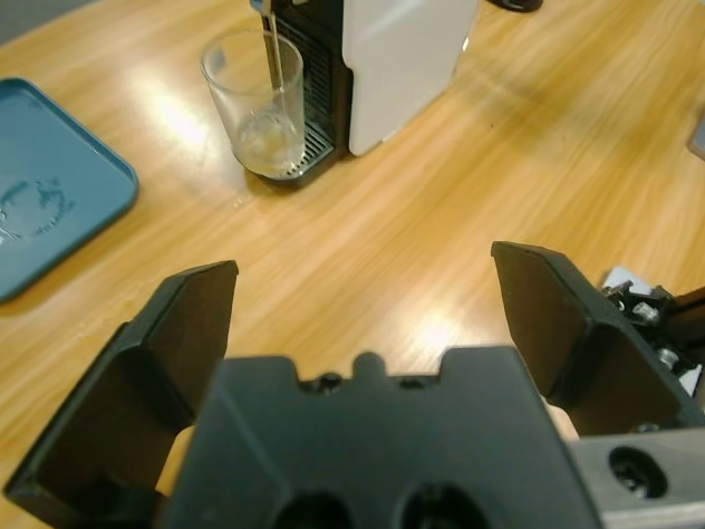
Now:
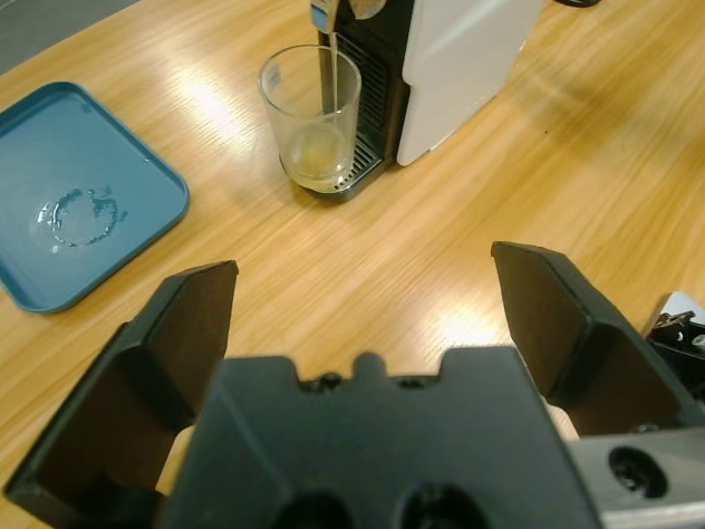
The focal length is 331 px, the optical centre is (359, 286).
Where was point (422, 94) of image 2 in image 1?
[365, 79]
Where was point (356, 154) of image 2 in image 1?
[307, 141]
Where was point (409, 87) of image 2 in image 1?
[352, 71]
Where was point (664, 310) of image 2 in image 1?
[606, 284]
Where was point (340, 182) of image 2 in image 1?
[292, 168]
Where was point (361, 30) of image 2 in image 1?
[300, 15]
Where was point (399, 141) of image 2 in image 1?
[349, 128]
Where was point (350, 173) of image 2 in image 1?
[303, 160]
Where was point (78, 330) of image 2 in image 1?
[20, 322]
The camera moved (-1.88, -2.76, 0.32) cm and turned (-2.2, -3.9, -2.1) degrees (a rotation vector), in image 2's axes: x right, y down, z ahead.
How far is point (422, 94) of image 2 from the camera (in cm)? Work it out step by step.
Match in image 1: (365, 79)
Lens distortion: small
Without the rotation = (365, 79) rotated by (2.2, 3.9, 2.1) degrees = (396, 61)
Parallax in y = 61 − 94 = -33 px
Pixels from centre = 61 − 286 = -225 px
Depth = (focal length × move down − pixels from centre × move ahead) / parallax = (331 × (-2.76) − (-225) × 0.32) / (-33) = (-913.56 − (-72)) / (-33) = -841.56 / (-33) = 25.5 cm
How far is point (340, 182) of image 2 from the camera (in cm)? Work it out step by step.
Match in image 1: (292, 168)
Lens distortion: small
Without the rotation = (292, 168) rotated by (2.2, 3.9, 2.1) degrees = (319, 153)
Parallax in y = 153 − 182 = -29 px
Pixels from centre = 153 − 286 = -133 px
Depth = (focal length × move down − pixels from centre × move ahead) / parallax = (331 × (-2.76) − (-133) × 0.32) / (-29) = (-913.56 − (-42.56)) / (-29) = -871 / (-29) = 30.0 cm
